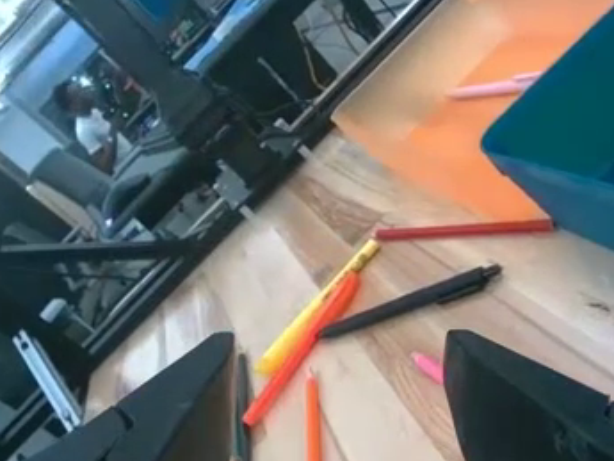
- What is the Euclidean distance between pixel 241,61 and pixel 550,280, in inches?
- Somewhere around 36.7 in.
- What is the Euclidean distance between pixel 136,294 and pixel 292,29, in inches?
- Somewhere around 25.0 in.
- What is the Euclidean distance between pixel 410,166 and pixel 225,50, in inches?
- Somewhere around 27.7 in.
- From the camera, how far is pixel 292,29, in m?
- Its depth is about 1.157 m.
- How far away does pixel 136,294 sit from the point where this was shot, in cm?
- I'd say 81.4 cm.
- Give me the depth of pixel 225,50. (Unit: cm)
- I'd say 111.7 cm.
